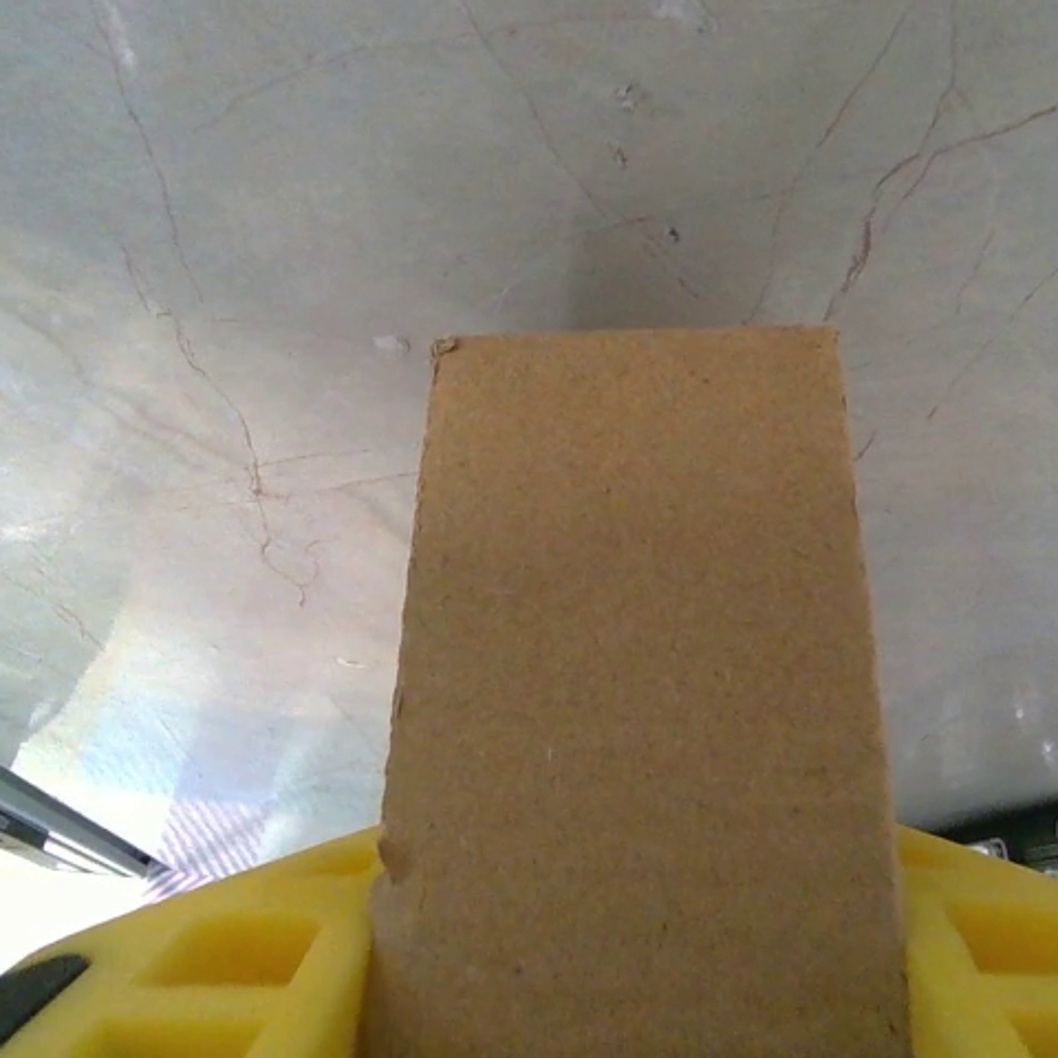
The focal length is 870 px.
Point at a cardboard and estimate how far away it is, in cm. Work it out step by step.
Location: (640, 814)
Opposite edges: (397, 692), (876, 692)
Size in pixels = 876 - 397 = 479 px
Actual size ~ 3.9 cm
Distance = focal length * actual size / size in pixels = 870 * 3.9 / 479 = 7.1 cm
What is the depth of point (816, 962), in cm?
6.2
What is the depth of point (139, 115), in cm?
9.1
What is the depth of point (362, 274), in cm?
10.9
